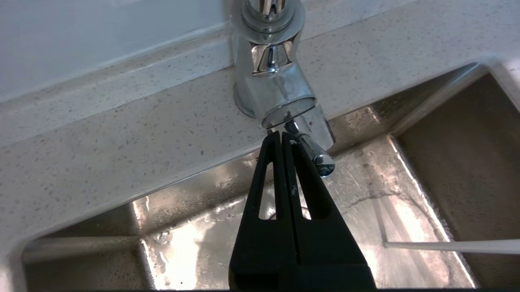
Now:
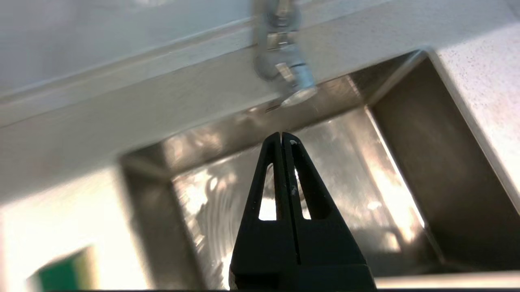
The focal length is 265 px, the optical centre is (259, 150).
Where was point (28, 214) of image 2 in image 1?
out of view
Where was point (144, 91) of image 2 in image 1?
[67, 142]
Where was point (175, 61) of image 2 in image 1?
[112, 94]
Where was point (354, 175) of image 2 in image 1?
[379, 228]
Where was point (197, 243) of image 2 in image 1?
out of view
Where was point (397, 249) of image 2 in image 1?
out of view
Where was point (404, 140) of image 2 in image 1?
[448, 184]
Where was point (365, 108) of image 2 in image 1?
[387, 137]
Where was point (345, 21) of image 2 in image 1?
[368, 25]
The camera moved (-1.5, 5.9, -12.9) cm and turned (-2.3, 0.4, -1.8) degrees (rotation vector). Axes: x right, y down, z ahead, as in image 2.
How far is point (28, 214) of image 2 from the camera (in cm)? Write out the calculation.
Same point in image 1: out of view, so can't triangulate
Depth by eye ≈ 32.2 cm
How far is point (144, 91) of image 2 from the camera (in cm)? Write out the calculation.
Same point in image 1: (67, 142)
Lens distortion: small
Corrected for the turn = (67, 142) rotated by (2.3, -0.4, 1.8) degrees = (64, 125)
Parallax in x = 64 − 144 = -80 px
Pixels from centre = 64 − 259 = -195 px
Depth = (focal length × move right − pixels from centre × move ahead) / parallax = (265 × (-1.5) − (-195) × (-12.9)) / (-80) = (-397.5 − 2515.5) / (-80) = -2913 / (-80) = 36.4 cm
